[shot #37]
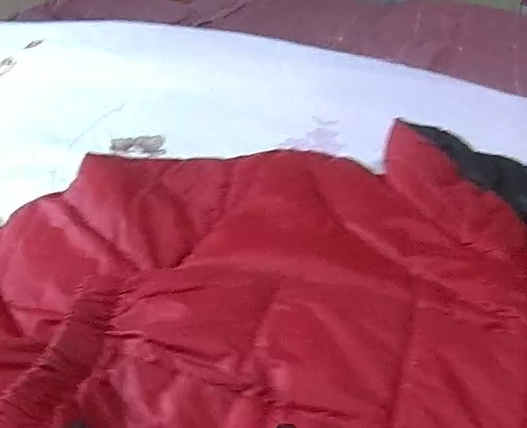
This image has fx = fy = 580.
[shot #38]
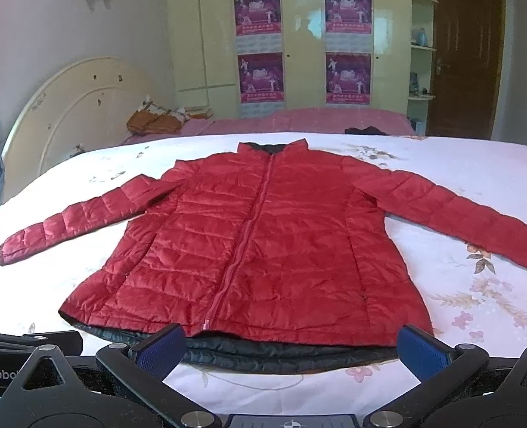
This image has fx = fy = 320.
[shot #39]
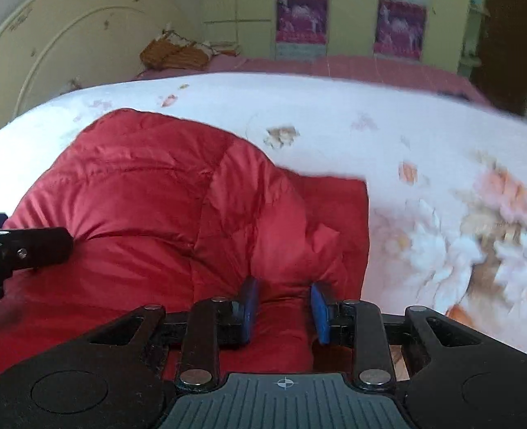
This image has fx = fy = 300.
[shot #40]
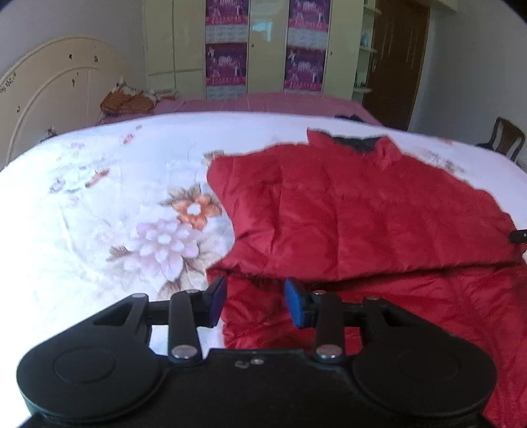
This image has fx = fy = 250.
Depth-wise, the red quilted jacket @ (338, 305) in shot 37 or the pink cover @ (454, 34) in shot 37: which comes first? The red quilted jacket.
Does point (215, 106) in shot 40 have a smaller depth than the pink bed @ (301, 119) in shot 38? Yep.
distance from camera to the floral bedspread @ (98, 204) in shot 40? 0.259 meters.
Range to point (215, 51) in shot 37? 0.476 meters.
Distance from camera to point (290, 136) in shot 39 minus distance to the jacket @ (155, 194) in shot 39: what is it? 0.188 meters.
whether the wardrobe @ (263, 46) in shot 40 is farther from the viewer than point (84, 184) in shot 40 Yep.
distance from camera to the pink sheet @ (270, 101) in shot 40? 1.526 meters.
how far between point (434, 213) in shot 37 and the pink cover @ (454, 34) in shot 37 1.283 meters.
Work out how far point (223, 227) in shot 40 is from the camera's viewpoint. 0.241 meters.
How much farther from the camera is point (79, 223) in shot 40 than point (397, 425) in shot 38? 0.182 meters.
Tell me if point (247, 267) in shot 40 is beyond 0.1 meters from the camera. Yep.
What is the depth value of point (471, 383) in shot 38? 0.063 meters.
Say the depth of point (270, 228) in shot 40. 0.183 meters.
